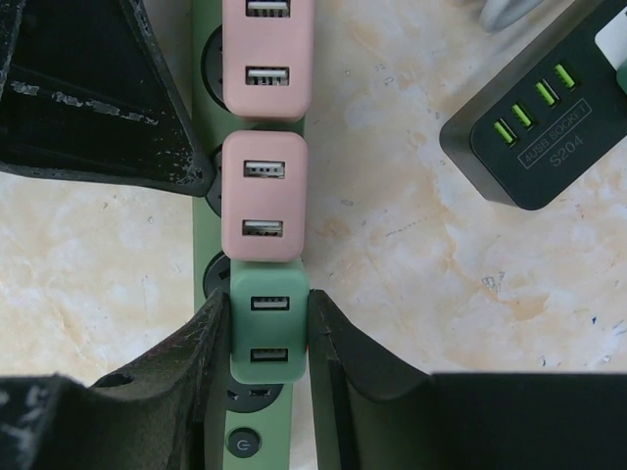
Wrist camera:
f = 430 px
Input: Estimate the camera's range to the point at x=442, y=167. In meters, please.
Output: 0.208 meters
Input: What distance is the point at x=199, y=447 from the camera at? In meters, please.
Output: 0.071 meters
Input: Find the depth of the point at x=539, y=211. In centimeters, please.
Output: 21.8 centimeters
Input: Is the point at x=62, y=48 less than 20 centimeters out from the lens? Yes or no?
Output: yes
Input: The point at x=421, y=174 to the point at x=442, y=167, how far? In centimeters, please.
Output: 1.0 centimeters
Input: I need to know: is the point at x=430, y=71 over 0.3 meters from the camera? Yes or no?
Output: no
